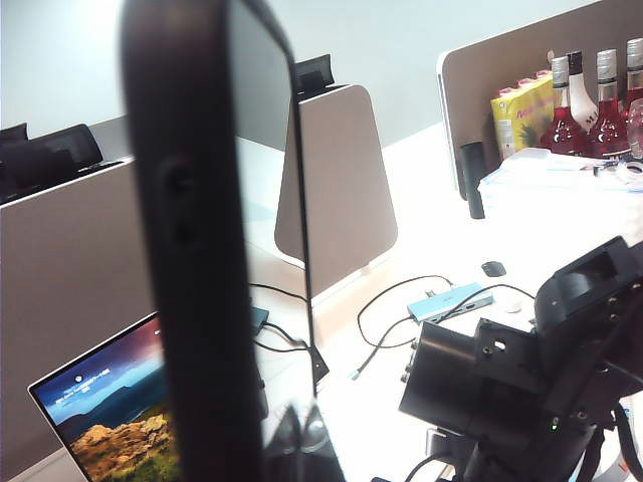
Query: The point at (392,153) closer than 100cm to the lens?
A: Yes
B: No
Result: B
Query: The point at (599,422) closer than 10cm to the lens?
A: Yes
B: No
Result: B
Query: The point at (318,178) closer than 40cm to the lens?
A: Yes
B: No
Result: B
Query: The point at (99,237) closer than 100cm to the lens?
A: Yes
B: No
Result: A
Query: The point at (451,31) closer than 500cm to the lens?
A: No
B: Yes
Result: B
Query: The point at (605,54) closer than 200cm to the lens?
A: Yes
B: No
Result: A
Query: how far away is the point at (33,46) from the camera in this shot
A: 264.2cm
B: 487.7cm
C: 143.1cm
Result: A
